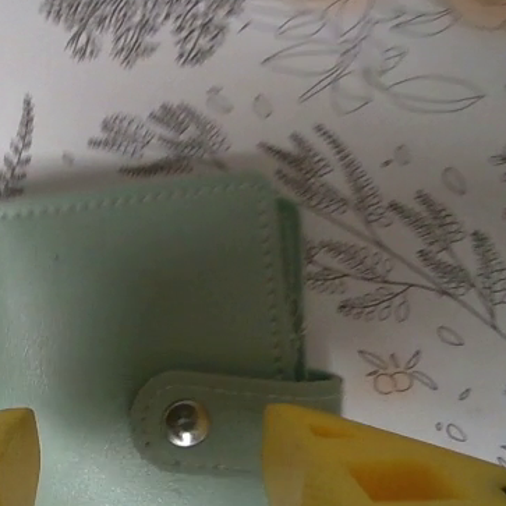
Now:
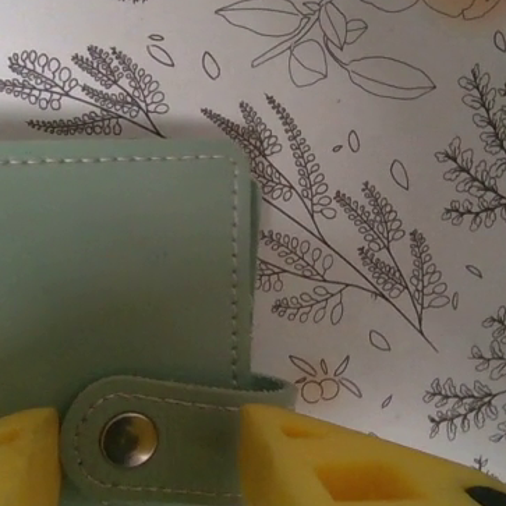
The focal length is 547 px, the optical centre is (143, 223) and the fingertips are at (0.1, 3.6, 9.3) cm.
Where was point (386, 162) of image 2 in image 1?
[439, 170]
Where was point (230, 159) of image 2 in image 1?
[255, 186]
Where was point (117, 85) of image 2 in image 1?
[186, 133]
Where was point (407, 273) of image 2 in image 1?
[472, 272]
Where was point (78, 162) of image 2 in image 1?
[138, 201]
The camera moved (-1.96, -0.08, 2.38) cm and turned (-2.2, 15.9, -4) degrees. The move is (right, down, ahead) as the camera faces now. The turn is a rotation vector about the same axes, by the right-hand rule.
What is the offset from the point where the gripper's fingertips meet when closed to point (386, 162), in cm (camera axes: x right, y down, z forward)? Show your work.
In image 1: (439, 170)
Lens distortion: small
With the camera's turn undone = (439, 170) rotated by (2.2, -15.9, 4) degrees = (268, 169)
Shift in x = 268 - 386 = -118 px
Pixels from centre = 268 - 143 = 125 px
Depth = (focal length * move right - pixels from centre * move ahead) / shift = (547 * (-1.96) - 125 * 2.38) / (-118) = (-1072.12 - 297.5) / (-118) = -1369.62 / (-118) = 11.6 cm
Right of the camera = (x - centre x) * depth / focal length = (386 - 143) * 11.6 / 547 = 5.2 cm
Down from the camera = (y - centre y) * depth / focal length = (162 - 223) * 11.6 / 547 = -1.3 cm
From the fingertips = (right, down, depth) - fingertips = (5.2, -1.3, 11.6) - (0.1, 3.6, 9.3) = (5.1, -4.9, 2.3) cm
Between the fingers? no
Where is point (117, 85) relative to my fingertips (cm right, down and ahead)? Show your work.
In image 1: (186, 133)
Lens distortion: small
With the camera's turn undone = (186, 133) rotated by (2.2, -15.9, 4) degrees = (40, 108)
Shift in x = 40 - 117 = -77 px
Pixels from centre = 40 - 143 = -103 px
Depth = (focal length * move right - pixels from centre * move ahead) / shift = (547 * (-1.96) - (-103) * 2.38) / (-77) = (-1072.12 - (-245.14)) / (-77) = -826.98 / (-77) = 10.7 cm
Right of the camera = (x - centre x) * depth / focal length = (117 - 143) * 10.7 / 547 = -0.5 cm
Down from the camera = (y - centre y) * depth / focal length = (85 - 223) * 10.7 / 547 = -2.7 cm
From the fingertips = (right, down, depth) - fingertips = (-0.5, -2.7, 10.7) - (0.1, 3.6, 9.3) = (-0.6, -6.3, 1.4) cm
Between the fingers? no
